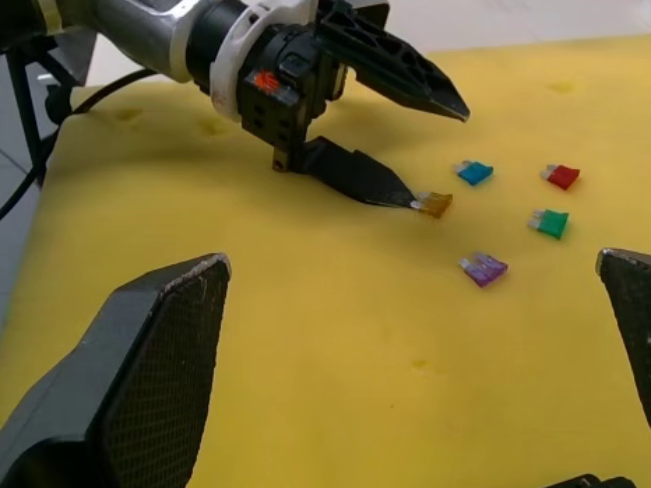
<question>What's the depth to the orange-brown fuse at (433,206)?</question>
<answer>11.7 inches</answer>
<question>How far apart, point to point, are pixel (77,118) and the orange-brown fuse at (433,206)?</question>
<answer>9.3 inches</answer>
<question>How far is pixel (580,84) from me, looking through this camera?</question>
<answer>16.4 inches</answer>
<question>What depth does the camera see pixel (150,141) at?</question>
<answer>13.5 inches</answer>
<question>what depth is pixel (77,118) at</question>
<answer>14.3 inches</answer>
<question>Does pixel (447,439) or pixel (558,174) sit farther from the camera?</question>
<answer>pixel (558,174)</answer>
